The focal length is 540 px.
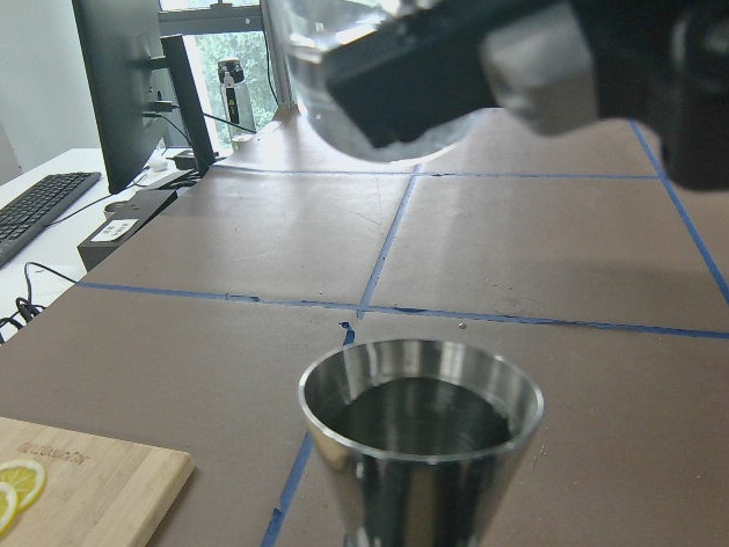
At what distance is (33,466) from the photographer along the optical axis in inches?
17.41

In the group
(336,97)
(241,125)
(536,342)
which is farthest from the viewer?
(241,125)

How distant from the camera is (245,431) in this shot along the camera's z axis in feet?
1.587

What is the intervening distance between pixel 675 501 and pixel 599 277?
30.1 centimetres

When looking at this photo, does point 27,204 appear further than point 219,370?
Yes

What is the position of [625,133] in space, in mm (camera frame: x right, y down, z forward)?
(504, -270, 1040)

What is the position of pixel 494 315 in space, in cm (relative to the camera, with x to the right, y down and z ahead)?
(14.3, 4.7, 59.5)

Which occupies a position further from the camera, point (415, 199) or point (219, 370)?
point (415, 199)

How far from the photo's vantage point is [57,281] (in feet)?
3.062

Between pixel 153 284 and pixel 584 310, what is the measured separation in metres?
0.534

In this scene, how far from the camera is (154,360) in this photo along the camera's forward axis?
578mm

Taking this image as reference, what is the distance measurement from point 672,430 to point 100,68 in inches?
34.63

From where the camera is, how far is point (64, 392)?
0.547 meters

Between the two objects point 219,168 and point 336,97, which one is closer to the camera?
point 336,97

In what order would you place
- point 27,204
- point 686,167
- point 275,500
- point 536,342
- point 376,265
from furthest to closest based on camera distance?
1. point 27,204
2. point 376,265
3. point 536,342
4. point 275,500
5. point 686,167

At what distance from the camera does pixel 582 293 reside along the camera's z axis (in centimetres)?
61.7

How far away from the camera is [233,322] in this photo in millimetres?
625

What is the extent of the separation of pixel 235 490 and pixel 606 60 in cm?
43.1

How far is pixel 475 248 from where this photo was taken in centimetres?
72.3

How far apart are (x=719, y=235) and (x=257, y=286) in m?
0.601

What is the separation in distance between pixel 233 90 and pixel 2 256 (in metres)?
0.627

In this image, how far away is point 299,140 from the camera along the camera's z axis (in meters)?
1.174

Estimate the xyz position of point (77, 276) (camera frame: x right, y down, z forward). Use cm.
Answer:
(-50.4, 0.5, 94.5)
